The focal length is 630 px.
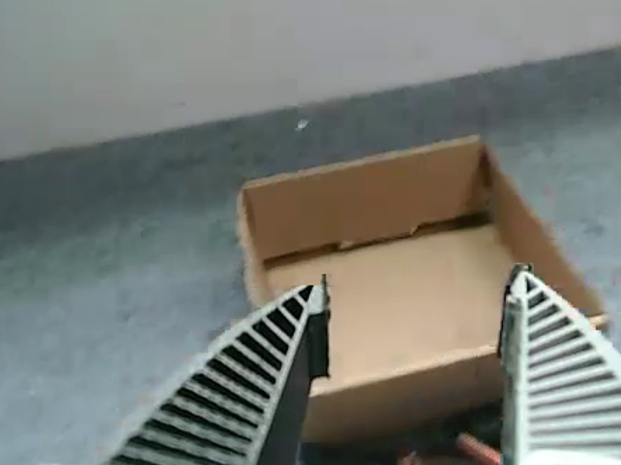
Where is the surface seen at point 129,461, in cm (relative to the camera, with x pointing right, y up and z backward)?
(-2.3, -2.9, -8.5)

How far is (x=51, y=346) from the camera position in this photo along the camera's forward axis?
0.376 meters

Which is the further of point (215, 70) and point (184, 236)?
point (215, 70)

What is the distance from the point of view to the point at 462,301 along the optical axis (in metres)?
0.355

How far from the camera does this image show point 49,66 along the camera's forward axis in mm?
477

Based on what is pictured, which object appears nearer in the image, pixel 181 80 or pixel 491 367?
pixel 491 367

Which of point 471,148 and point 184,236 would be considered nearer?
point 471,148

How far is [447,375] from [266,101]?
31.8 centimetres

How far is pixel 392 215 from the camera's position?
1.272 feet

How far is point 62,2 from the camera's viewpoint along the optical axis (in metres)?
0.447

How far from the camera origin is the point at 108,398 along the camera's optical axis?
34.6cm

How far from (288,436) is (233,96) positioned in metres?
0.441

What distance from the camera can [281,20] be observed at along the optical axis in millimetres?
480

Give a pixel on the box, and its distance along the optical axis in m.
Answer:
(365,197), 0.381 m

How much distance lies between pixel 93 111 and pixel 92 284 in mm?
163

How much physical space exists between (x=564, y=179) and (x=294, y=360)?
1.201 ft

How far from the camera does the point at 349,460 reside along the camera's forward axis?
0.947ft

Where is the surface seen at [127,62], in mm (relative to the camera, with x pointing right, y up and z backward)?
(-137, 128, -483)
